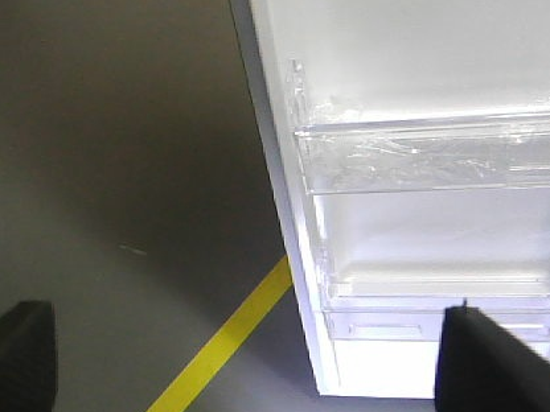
Operator: What distance separates the spot at pixel (x=37, y=89) from the camera, in meters? Leave out the unit.
Robot: 1.86
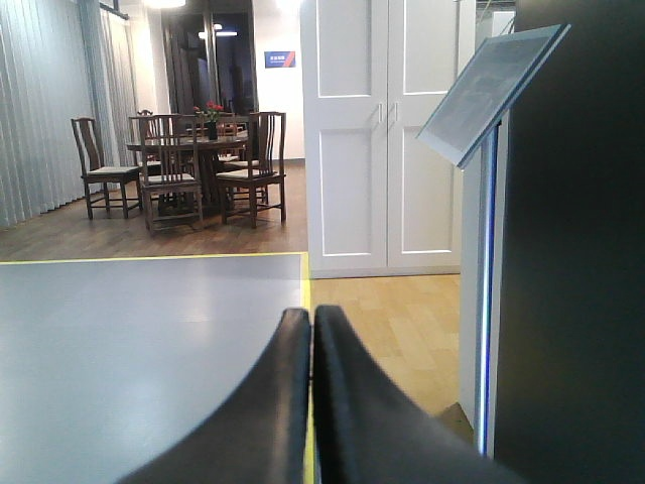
Operator: What distance separates the spot at pixel (x=560, y=113) from the camera, in meters? Leave out the unit.
Robot: 0.87
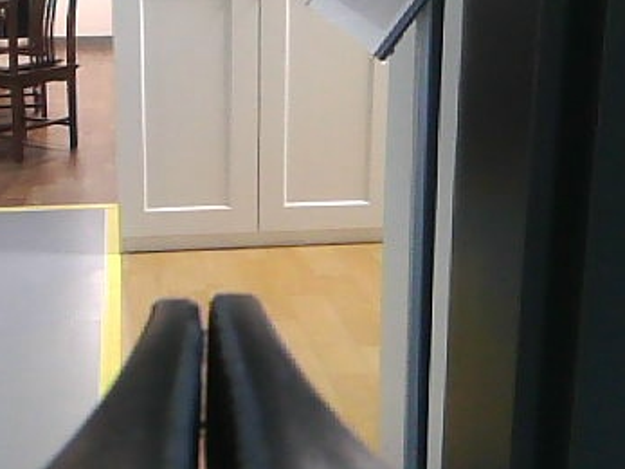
Operator: What distance separates the spot at pixel (x=26, y=273) from the camera, in meters? Leave out the unit.
Robot: 2.62
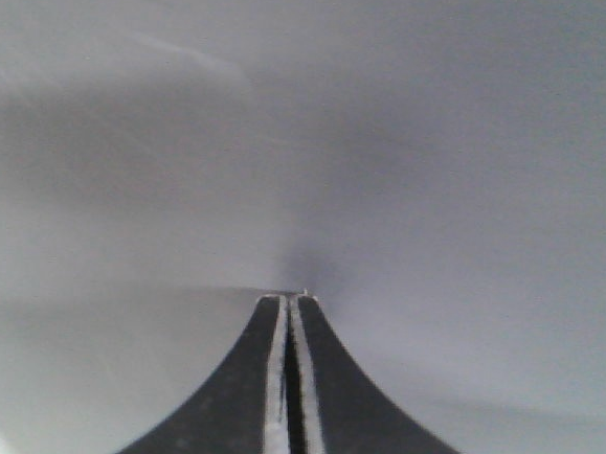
Operator: What distance separates the spot at pixel (x=488, y=331) from the camera, in meters? Leave out the unit.
Robot: 0.13
